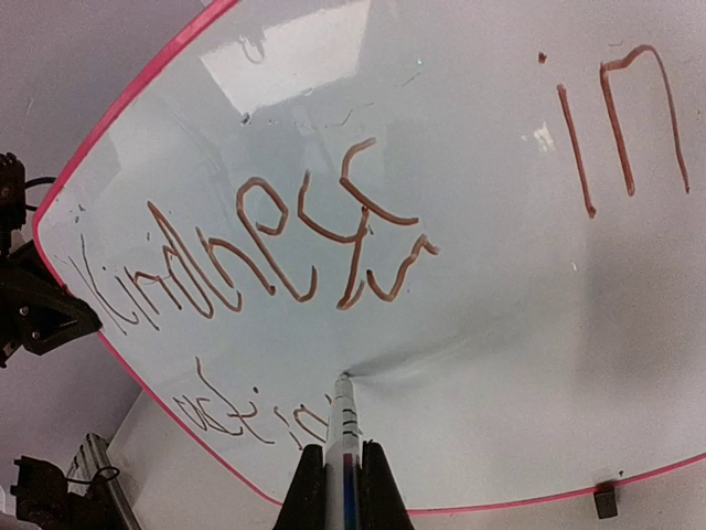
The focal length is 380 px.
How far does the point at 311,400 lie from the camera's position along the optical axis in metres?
0.186

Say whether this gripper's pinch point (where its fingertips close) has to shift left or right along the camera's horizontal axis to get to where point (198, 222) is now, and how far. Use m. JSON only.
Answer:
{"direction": "left", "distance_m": 0.062}

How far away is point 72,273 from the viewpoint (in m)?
0.197

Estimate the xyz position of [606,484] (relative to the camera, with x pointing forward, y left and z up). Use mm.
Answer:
(169, -161, -134)

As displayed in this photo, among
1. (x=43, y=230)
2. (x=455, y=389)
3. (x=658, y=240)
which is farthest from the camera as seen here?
(x=43, y=230)

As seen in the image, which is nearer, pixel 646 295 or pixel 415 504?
pixel 646 295

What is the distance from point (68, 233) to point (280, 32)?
0.168 m

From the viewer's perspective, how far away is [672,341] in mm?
114

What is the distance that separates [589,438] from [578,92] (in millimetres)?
162

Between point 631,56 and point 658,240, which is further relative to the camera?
point 658,240

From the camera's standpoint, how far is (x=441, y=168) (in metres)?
0.111

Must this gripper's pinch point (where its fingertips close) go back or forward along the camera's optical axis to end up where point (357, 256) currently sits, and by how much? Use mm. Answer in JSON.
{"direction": "forward", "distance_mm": 41}

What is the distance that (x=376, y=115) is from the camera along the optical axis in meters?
0.108

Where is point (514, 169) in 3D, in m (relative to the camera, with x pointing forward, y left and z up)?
(0.105, -0.051, 0.029)

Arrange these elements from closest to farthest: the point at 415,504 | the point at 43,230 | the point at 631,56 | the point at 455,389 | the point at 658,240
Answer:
1. the point at 631,56
2. the point at 658,240
3. the point at 455,389
4. the point at 43,230
5. the point at 415,504

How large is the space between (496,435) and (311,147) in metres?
0.156

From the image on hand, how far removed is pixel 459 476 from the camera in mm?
192

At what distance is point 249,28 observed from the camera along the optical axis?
0.336ft

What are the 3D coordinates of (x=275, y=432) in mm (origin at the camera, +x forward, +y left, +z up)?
(214, 42, -101)

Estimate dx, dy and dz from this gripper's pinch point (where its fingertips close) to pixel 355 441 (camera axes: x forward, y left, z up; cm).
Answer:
(0.9, -0.1, 0.1)

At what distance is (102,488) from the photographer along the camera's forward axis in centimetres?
43.0

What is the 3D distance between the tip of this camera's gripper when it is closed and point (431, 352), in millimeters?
66

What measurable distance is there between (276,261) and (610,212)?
0.399 ft

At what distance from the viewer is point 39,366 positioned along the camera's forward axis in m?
0.467

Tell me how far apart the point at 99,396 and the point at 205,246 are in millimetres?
591

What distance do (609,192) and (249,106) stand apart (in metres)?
0.120

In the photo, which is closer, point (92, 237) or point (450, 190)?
point (450, 190)
